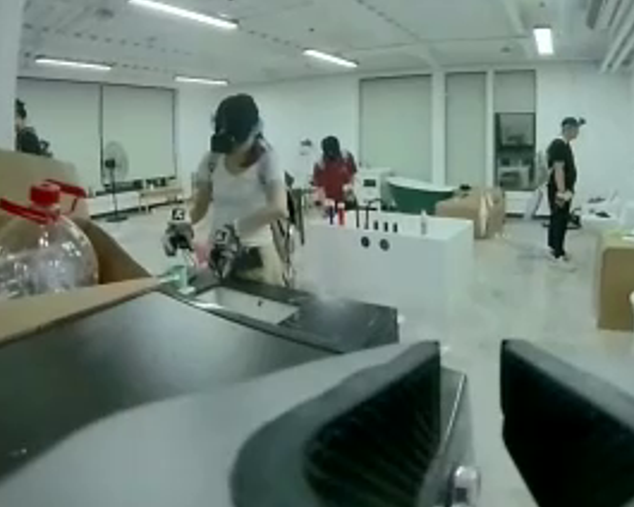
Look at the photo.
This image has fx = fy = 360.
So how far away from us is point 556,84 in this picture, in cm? 348.2 cm or so.
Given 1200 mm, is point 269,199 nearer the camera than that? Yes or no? No
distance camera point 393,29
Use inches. 151.7 in, roughly.
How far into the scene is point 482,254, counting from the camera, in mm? Around 3919 mm.
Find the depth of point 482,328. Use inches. Around 97.8 in.
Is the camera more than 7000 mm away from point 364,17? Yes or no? No
